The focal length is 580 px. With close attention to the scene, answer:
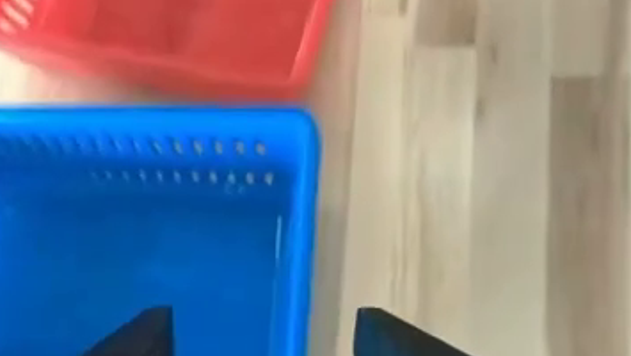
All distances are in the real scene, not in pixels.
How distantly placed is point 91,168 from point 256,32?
9.1 centimetres

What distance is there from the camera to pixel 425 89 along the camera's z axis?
0.397 meters

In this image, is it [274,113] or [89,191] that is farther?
[89,191]

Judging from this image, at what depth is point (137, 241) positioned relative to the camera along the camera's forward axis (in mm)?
231

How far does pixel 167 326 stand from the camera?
0.094m

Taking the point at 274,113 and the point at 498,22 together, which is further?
the point at 498,22

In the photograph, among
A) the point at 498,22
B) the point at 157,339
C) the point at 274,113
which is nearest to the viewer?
the point at 157,339

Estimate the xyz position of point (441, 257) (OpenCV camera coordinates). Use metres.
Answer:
(0.076, 0.050, 0.368)

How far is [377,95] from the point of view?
398mm

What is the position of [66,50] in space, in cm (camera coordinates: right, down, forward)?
(-9.0, -4.6, 20.2)

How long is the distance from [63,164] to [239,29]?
0.094m

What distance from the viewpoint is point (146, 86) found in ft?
0.785

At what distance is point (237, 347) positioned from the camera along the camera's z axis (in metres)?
0.219

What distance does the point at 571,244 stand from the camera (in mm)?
367

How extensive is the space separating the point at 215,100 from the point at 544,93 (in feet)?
0.802

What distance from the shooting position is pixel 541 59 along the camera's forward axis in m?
0.398

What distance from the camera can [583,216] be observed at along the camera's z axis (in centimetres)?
37.0

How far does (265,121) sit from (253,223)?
0.069 metres

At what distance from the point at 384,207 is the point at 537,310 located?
0.352 feet

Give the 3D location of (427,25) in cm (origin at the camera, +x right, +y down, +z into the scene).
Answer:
(7.1, -9.9, 40.9)

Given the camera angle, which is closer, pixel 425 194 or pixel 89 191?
pixel 89 191

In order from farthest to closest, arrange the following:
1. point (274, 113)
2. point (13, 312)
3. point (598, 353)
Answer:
point (598, 353) > point (13, 312) > point (274, 113)

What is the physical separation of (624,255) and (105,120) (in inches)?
12.32
